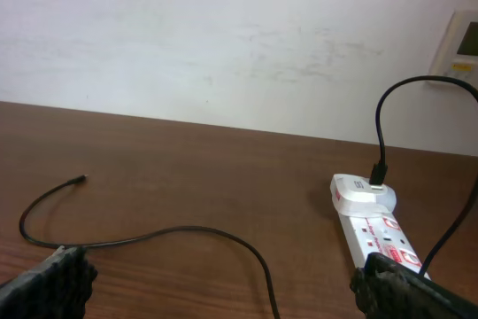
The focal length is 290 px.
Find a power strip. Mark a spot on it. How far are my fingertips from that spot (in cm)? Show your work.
Where the fingertips would meet: at (226, 264), depth ≈ 9.5 cm
Power strip: at (365, 202), depth ≈ 34.5 cm
Ahead = object depth − fingertip depth = 34.5 − 9.5 = 25.0 cm
Right of the fingertips ≈ 16.6 cm
Down from the fingertips ≈ 1.8 cm
Distance = √(ahead² + right² + down²) = √(25.0² + 16.6² + 1.8²) = 30.1 cm
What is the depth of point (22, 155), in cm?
46.0
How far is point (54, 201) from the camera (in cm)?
37.0
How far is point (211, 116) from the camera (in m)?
0.626
